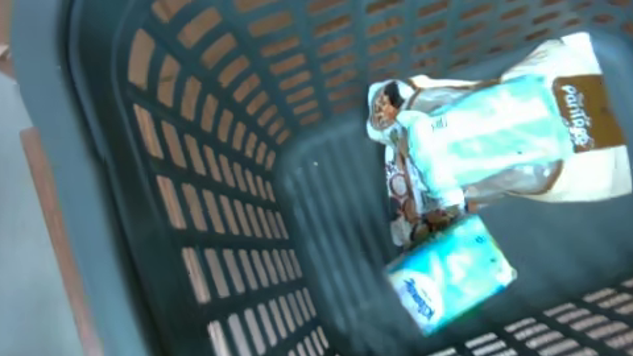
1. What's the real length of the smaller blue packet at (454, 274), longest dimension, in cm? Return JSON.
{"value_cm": 7.5}
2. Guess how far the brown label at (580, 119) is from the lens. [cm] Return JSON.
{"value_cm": 36.9}
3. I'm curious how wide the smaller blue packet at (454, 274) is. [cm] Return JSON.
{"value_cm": 5.3}
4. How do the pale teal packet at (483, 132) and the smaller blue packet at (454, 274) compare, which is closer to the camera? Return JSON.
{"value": "smaller blue packet"}
